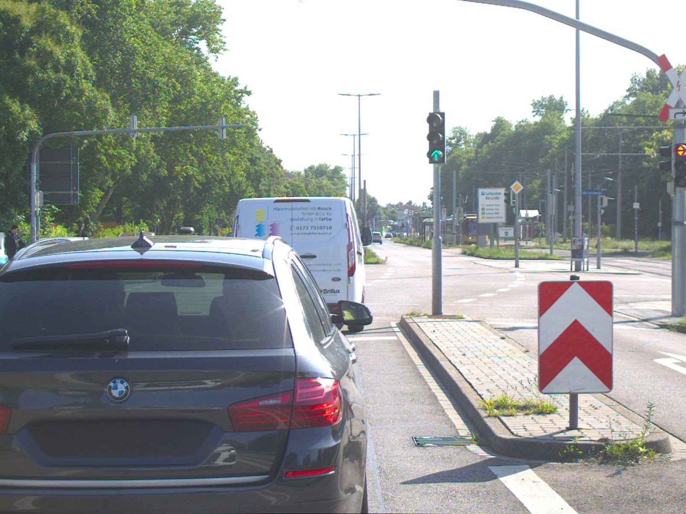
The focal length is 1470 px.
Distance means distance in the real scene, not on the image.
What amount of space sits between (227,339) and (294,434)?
1.38ft

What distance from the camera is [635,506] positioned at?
26.8ft

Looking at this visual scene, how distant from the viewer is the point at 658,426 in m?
10.6

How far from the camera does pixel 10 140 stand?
181ft

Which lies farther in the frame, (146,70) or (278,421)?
(146,70)

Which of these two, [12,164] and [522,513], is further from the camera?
[12,164]

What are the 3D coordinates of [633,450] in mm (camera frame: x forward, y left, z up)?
(9498, -1872, -1240)

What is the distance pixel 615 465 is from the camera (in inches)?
369

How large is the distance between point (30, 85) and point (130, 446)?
5343 centimetres

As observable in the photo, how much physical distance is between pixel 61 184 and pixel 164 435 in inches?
2376

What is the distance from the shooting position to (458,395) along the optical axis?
13.3m

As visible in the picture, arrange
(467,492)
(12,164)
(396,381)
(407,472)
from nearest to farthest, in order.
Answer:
(467,492)
(407,472)
(396,381)
(12,164)

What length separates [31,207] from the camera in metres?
67.6

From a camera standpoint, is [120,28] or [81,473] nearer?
[81,473]

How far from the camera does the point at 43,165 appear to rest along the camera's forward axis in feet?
211

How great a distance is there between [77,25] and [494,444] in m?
52.2

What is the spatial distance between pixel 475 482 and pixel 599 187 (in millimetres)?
47198

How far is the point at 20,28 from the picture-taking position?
57876 mm

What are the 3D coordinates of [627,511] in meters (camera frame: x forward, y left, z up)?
(8.03, -1.55, -1.38)

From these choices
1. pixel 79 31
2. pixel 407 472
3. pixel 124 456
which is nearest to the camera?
pixel 124 456

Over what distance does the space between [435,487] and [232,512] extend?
365cm

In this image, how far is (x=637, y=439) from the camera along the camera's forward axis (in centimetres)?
967

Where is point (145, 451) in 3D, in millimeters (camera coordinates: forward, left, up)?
(5223, 701, -687)
